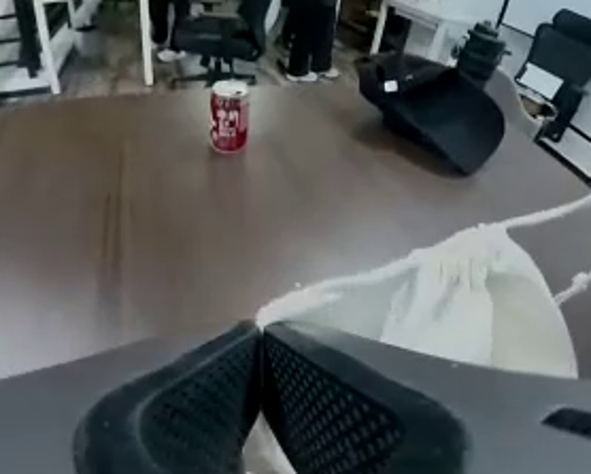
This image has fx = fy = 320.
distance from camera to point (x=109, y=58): 222 cm
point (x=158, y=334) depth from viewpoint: 24 cm
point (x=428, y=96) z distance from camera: 53 cm
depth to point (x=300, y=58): 230 cm
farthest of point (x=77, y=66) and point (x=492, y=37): point (x=77, y=66)
